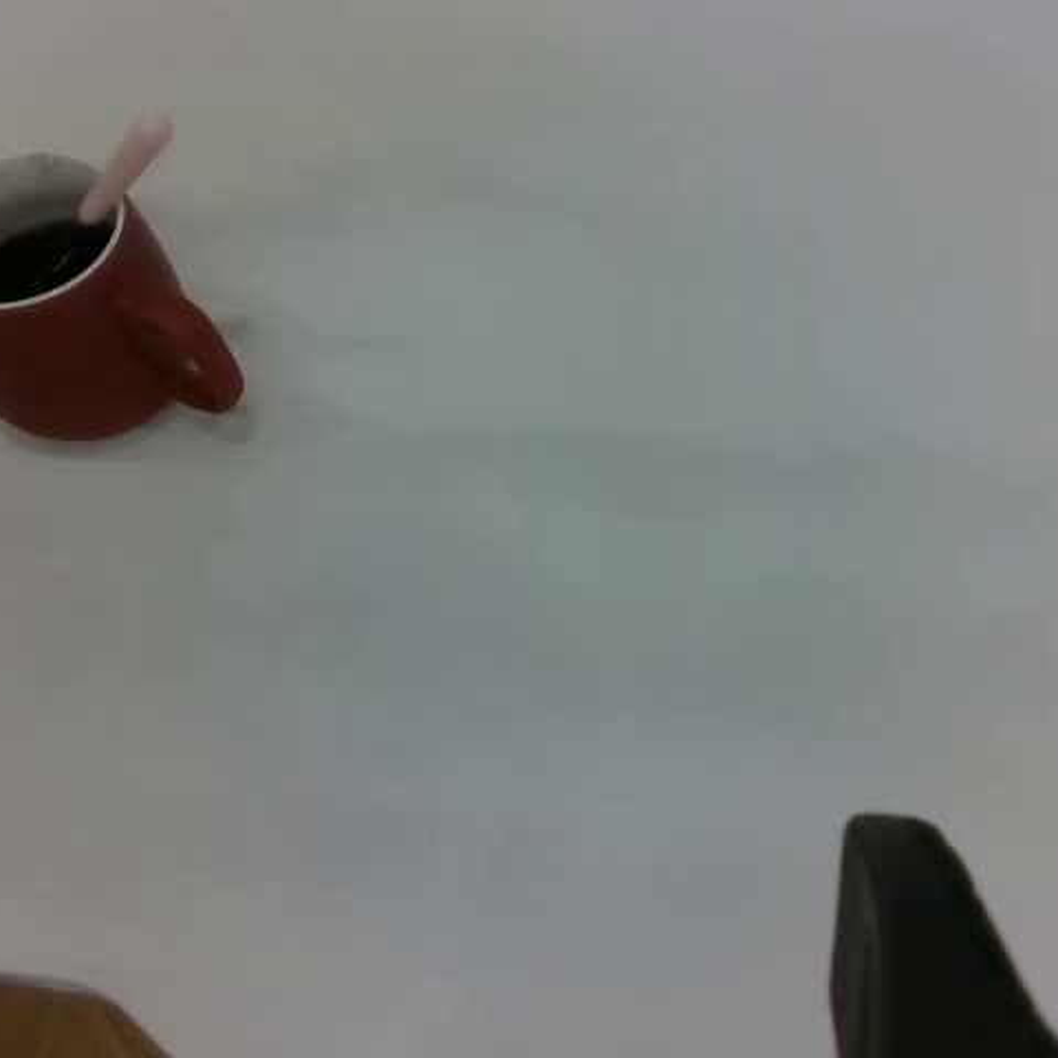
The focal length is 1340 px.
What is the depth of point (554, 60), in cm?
69.9
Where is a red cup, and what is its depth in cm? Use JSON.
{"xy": [80, 362], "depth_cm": 54.4}
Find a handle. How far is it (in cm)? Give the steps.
Location: (199, 364)
Edge pixels: (148, 288), (226, 411)
Size in pixels = √((226 − 148)² + (411 − 288)²) = 146 px
Actual size ≈ 6.4 cm
Depth = focal length × actual size / size in pixels = 1340 × 6.4 / 146 = 58.7 cm
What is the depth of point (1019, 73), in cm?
68.6
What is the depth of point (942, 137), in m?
0.665
